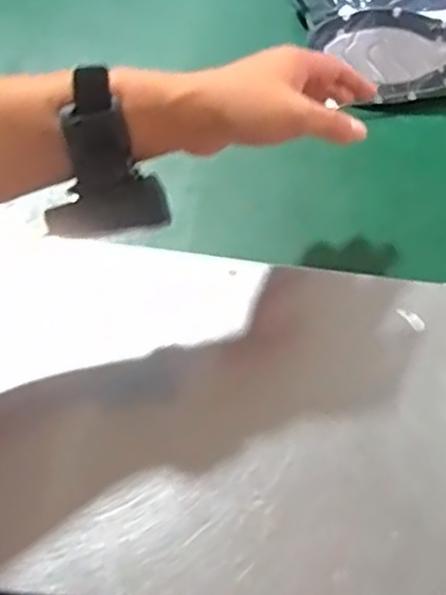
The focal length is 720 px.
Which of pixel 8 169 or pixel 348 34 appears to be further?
pixel 348 34

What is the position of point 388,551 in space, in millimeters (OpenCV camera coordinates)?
(107, 156, 493)

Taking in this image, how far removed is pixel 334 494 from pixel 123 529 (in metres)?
0.14

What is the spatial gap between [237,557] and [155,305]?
0.19 meters

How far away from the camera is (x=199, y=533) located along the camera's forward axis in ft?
1.64

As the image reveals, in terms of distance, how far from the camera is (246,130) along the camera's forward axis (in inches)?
17.46

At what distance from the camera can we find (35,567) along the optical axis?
488mm

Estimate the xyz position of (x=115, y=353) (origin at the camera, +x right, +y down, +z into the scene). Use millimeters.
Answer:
(-79, 37, 577)

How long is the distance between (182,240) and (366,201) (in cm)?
17.2

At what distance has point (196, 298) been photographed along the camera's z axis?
58.5cm

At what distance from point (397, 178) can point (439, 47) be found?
0.15m

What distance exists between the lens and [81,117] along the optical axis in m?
0.42

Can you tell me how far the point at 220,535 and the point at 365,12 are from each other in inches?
18.88

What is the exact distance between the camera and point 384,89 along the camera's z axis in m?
0.70

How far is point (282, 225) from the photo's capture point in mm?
639

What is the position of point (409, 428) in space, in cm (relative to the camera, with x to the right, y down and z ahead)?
(13.4, 9.0, 53.3)

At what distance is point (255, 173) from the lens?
25.94 inches

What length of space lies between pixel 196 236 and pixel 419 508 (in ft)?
0.91

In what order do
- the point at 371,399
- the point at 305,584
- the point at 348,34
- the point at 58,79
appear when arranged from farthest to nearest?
the point at 348,34
the point at 371,399
the point at 305,584
the point at 58,79

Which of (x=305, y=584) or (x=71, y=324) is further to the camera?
(x=71, y=324)

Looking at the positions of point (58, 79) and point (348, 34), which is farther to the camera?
point (348, 34)

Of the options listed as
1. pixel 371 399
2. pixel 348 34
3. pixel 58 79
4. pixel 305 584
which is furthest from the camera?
pixel 348 34

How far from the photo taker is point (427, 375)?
21.82 inches
